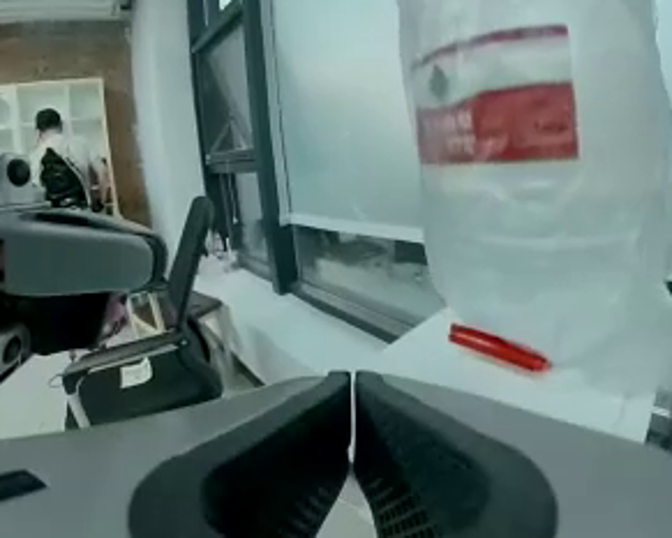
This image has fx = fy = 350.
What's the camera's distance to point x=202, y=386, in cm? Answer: About 104.8 cm.
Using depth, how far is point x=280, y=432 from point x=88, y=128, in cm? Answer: I'd say 335.4 cm.
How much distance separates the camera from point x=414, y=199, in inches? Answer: About 43.1 in.
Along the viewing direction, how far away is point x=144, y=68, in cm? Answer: I'd say 220.6 cm.
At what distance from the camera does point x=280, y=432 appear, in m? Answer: Somewhere near 0.082 m.
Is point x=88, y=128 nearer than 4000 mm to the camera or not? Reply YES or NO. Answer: YES
